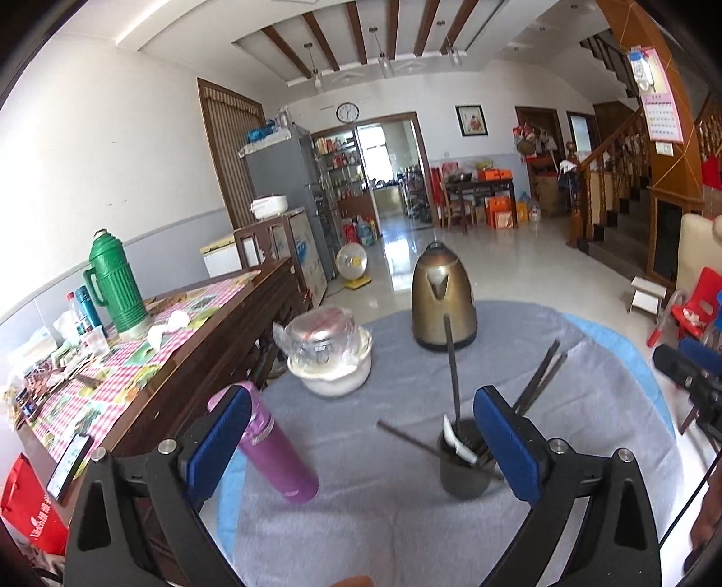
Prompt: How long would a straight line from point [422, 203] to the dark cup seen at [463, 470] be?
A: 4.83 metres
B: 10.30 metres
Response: A

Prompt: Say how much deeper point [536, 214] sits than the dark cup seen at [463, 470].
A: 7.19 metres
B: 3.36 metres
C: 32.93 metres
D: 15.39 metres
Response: B

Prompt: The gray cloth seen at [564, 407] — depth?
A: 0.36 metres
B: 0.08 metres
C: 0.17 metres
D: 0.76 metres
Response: A

